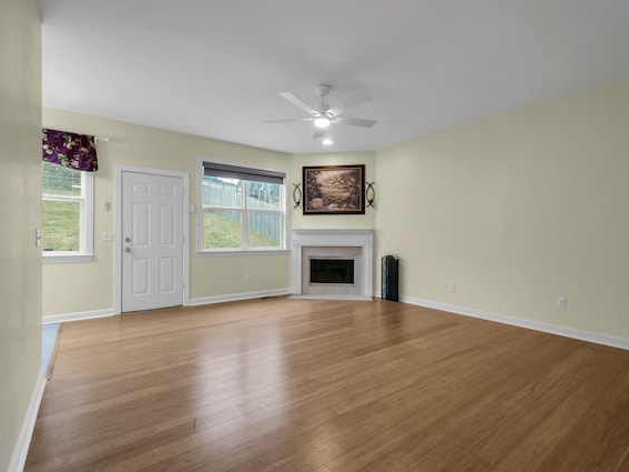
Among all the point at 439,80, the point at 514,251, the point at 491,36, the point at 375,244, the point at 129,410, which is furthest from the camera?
the point at 375,244

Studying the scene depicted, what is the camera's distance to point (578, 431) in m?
1.80

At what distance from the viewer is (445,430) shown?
179cm

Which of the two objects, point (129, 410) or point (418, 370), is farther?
point (418, 370)

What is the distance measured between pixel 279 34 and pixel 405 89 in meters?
1.56

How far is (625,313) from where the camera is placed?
3.17 metres

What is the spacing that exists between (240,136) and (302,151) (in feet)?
4.28

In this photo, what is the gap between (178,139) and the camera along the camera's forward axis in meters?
4.77

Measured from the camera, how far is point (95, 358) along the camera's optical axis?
2.78m

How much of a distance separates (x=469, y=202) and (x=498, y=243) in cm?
70

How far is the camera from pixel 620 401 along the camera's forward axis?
2.14 meters

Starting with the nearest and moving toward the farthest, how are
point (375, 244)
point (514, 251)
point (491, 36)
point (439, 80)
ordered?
point (491, 36), point (439, 80), point (514, 251), point (375, 244)

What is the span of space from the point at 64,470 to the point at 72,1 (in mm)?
2850

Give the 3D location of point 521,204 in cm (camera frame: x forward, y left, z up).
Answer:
(392, -260, 39)

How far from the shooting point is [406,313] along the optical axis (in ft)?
14.7

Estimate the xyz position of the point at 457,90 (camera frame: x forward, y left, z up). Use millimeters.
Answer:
(3409, -1566, 1591)

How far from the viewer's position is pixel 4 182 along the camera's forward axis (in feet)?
4.52

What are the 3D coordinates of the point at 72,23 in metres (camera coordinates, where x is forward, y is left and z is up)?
(2.34, 1.84, 1.61)

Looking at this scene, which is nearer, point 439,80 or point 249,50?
point 249,50

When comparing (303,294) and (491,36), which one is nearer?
(491,36)

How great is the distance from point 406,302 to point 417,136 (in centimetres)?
274

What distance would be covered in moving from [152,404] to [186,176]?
11.8ft

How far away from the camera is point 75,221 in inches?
160
